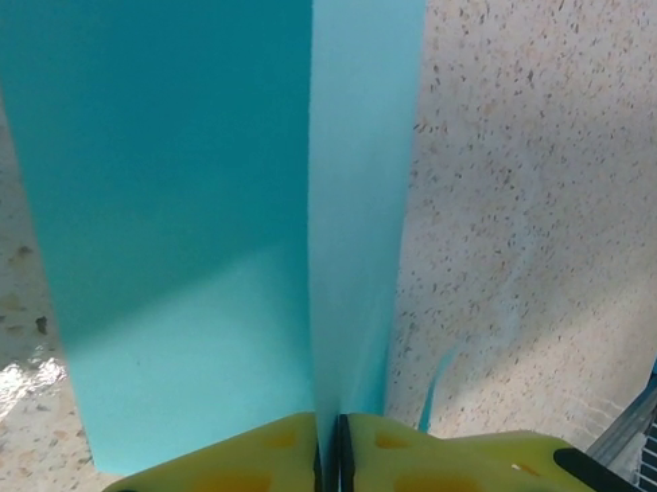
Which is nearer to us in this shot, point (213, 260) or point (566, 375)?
Point (213, 260)

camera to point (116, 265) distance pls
Approximately 101 millimetres

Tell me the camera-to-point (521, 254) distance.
Approximately 229 millimetres

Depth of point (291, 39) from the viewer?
Approximately 112 millimetres

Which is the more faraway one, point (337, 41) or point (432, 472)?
Point (337, 41)

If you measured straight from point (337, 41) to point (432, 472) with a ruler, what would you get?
Approximately 91 millimetres

